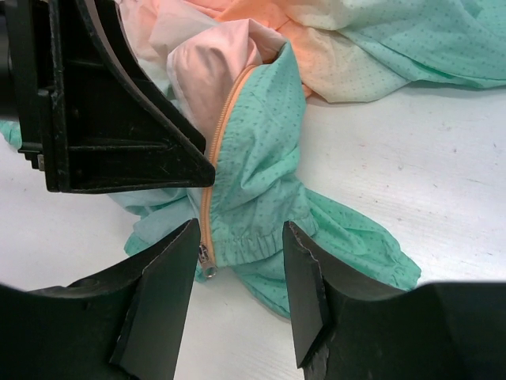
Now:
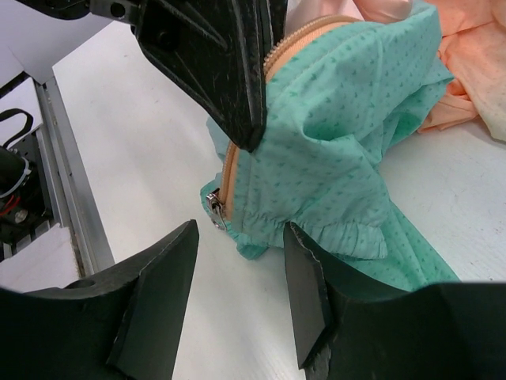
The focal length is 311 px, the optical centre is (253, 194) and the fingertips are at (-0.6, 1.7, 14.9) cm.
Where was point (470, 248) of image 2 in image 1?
[353, 187]
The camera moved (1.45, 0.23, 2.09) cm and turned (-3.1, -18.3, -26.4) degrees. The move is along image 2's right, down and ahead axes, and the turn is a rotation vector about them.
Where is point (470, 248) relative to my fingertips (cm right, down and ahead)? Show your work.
Match in image 1: (353, 187)
Lens distortion: small
Without the rotation = (353, 187) rotated by (3.1, 18.3, 26.4) degrees = (471, 246)
Disparity in y = 246 - 248 = -2 px, too small to triangulate
Depth by eye: about 21.9 cm
Right of the camera: about 15.5 cm
Down from the camera: about 3.8 cm
Offset = (right, down, depth) - fingertips = (15.5, 3.8, 21.9) - (-0.6, 1.7, 14.9) = (16.1, 2.1, 7.0) cm
Between the fingers? no
